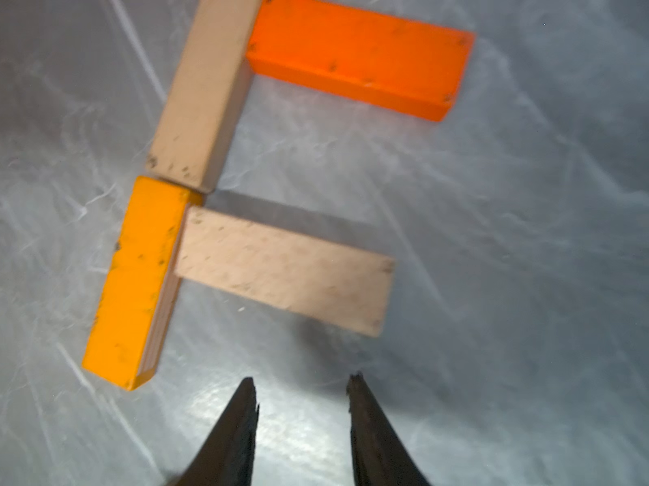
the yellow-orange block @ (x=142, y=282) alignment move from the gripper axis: 7.2 cm to the left / 1.7 cm up
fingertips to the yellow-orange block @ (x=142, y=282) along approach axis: 3.6 cm
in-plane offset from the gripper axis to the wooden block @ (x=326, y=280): 0.8 cm to the right / 2.6 cm up
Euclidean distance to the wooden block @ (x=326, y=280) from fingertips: 3.8 cm
